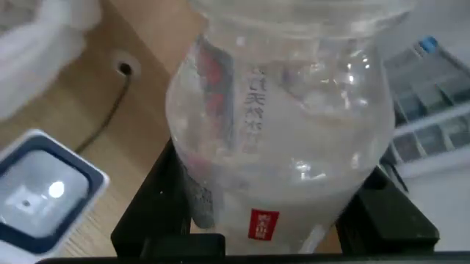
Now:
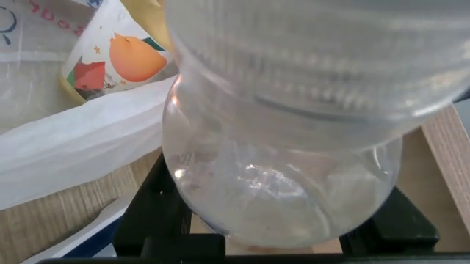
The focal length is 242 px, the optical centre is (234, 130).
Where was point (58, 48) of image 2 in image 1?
out of view
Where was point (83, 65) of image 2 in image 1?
out of view
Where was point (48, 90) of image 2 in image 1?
out of view
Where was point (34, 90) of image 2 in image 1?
out of view
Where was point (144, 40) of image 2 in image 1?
out of view
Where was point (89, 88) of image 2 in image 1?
out of view
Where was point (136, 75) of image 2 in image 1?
out of view
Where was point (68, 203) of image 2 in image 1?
out of view
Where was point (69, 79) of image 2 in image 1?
out of view
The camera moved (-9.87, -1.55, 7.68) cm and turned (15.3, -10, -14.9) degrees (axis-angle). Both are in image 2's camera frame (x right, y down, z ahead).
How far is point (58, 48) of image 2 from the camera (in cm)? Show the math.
In image 1: out of view, so can't triangulate
Depth: about 23.3 cm
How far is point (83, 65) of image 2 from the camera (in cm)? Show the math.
In image 1: out of view, so can't triangulate
Depth: about 19.6 cm
